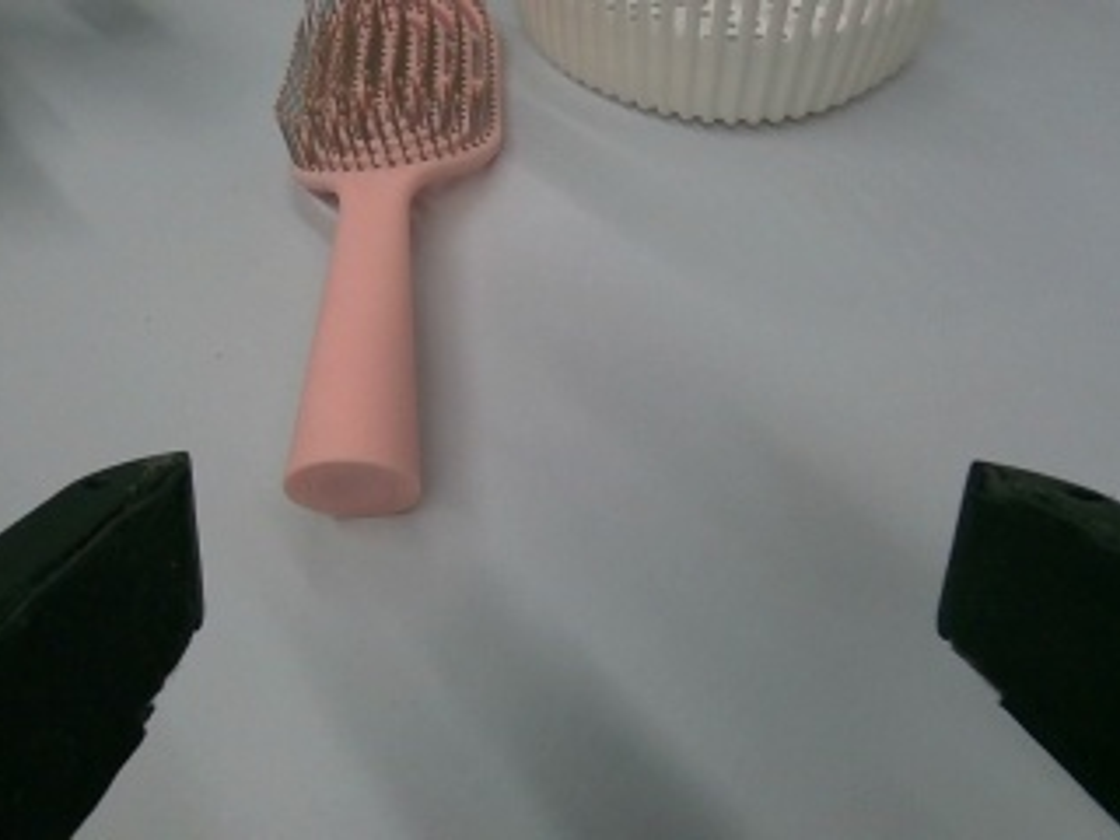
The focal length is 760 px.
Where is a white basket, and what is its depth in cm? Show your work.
Pixel: (701, 61)
Edges: (554, 61), (904, 61)
Size in the image = 904 - 554 = 350 px
Real size ≈ 11.3 cm
Depth = focal length × real size / size in the image = 760 × 11.3 / 350 = 24.5 cm
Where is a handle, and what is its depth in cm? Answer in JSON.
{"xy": [355, 449], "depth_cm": 16.2}
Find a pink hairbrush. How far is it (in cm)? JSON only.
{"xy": [386, 103], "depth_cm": 25.2}
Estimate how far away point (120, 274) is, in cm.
24.5
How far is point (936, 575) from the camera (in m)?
0.162
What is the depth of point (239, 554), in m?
0.184
